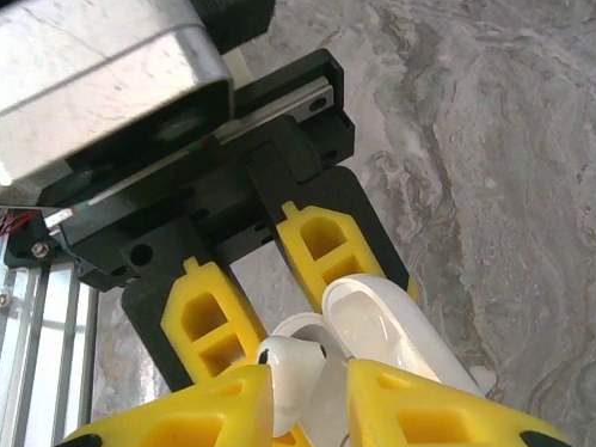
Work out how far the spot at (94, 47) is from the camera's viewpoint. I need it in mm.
approx. 67 mm
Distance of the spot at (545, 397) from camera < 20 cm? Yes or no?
no
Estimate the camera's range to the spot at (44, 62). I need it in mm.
approx. 67 mm
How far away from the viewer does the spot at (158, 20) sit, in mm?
approx. 69 mm
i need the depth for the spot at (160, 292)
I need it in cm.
approx. 12.9 cm
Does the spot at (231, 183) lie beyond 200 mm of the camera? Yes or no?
no
